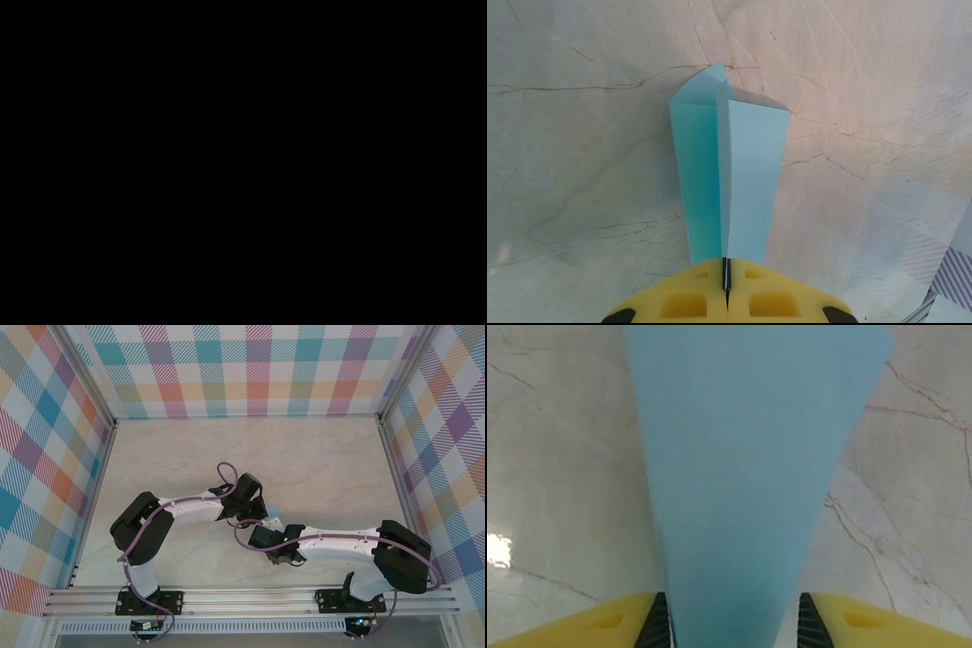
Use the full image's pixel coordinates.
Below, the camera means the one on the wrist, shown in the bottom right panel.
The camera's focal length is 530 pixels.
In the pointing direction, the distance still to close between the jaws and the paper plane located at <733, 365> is 0.041 m.
